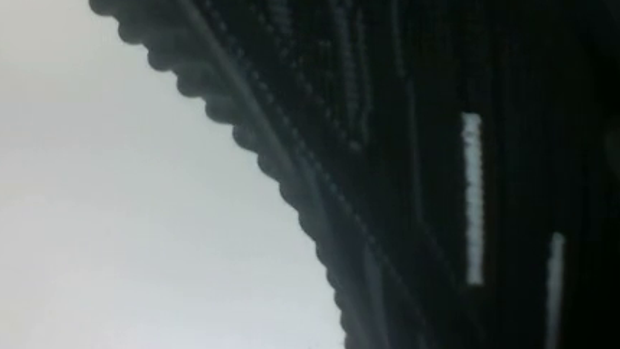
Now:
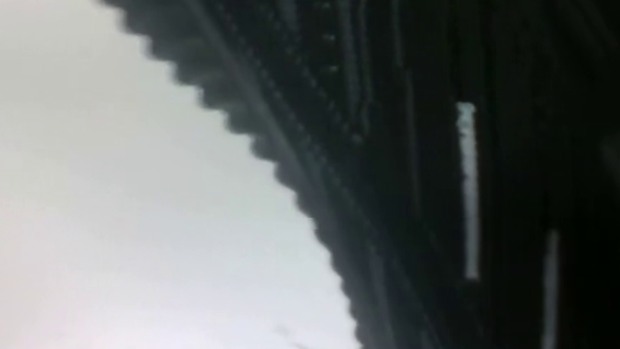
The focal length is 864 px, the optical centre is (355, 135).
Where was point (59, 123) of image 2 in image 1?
[79, 170]
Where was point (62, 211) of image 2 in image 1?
[67, 256]
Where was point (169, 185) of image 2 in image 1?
[175, 247]
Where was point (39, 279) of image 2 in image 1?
[32, 321]
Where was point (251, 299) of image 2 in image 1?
out of view
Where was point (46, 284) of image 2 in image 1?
[38, 327]
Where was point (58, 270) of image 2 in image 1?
[52, 315]
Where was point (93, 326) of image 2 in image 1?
out of view
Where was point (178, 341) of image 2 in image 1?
out of view
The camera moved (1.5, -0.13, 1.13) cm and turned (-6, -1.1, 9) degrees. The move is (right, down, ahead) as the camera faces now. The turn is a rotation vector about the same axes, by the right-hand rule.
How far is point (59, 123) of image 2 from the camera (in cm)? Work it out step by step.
Match in image 1: (79, 170)
Lens distortion: small
With the camera's turn undone = (79, 170) rotated by (6, 1.1, -9) degrees = (99, 121)
Shift in x = 99 - 59 = 40 px
Pixels from centre = 99 - 355 = -256 px
Depth = (focal length * move right - pixels from centre * move ahead) / shift = (864 * 1.5 - (-256) * 1.13) / 40 = (1296 - (-289.28)) / 40 = 1585.28 / 40 = 39.6 cm
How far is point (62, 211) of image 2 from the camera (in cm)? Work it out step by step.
Match in image 1: (67, 256)
Lens distortion: small
With the camera's turn undone = (67, 256) rotated by (6, 1.1, -9) degrees = (103, 206)
Shift in x = 103 - 62 = 41 px
Pixels from centre = 103 - 355 = -252 px
Depth = (focal length * move right - pixels from centre * move ahead) / shift = (864 * 1.5 - (-252) * 1.13) / 41 = (1296 - (-284.76)) / 41 = 1580.76 / 41 = 38.6 cm
